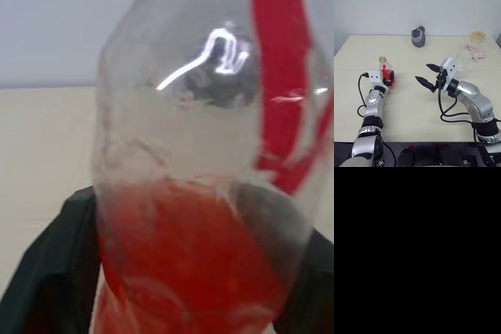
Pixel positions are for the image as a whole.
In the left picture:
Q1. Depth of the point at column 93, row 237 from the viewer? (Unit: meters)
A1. 0.071

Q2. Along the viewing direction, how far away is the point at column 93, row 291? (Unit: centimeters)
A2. 7.1

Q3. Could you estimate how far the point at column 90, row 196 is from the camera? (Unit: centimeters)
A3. 7.7

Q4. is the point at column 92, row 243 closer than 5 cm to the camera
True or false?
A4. false

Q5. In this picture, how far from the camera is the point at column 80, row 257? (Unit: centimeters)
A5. 6.3

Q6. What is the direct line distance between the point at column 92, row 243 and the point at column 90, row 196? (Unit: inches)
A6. 0.5

